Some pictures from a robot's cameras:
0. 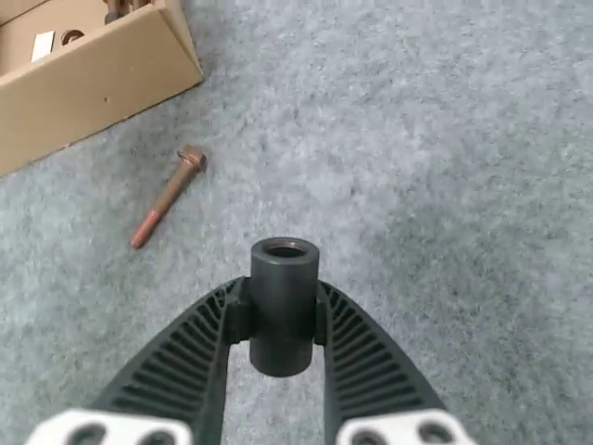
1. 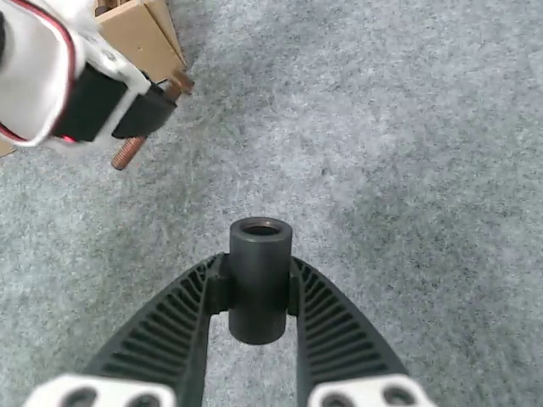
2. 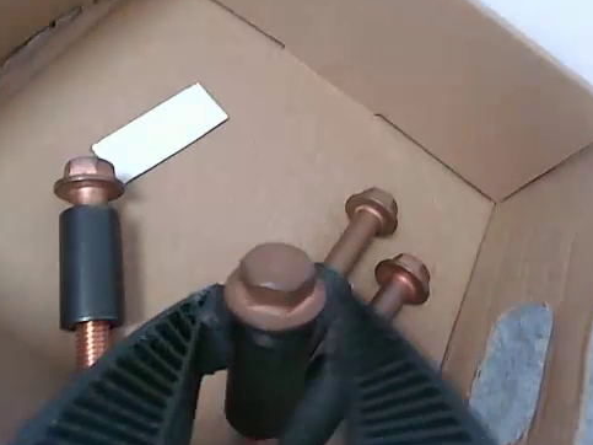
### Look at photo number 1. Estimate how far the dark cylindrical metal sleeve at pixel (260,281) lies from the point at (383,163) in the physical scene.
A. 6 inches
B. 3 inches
A.

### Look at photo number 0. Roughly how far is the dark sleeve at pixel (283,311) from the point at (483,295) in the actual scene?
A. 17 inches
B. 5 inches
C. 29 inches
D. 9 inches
B.

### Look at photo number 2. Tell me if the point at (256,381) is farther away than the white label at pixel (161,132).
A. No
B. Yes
A.

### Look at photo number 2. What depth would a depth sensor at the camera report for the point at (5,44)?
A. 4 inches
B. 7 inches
B.

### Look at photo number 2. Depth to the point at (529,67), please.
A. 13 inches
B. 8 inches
B.

